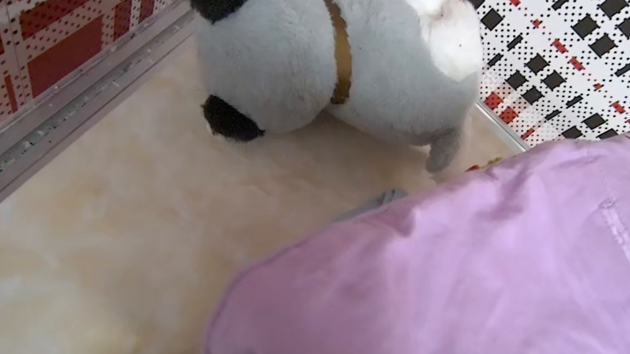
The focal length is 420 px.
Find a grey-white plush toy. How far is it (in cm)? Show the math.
Location: (372, 51)
Opposite edges: (201, 67), (480, 63)
Apparent size = √((480 - 201)² + (67 - 63)²) = 279 px
Real size ≈ 22.3 cm
Depth = focal length × real size / apparent size = 420 × 22.3 / 279 = 33.6 cm
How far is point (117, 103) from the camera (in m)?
0.305
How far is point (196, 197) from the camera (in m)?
0.308
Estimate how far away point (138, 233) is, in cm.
27.9
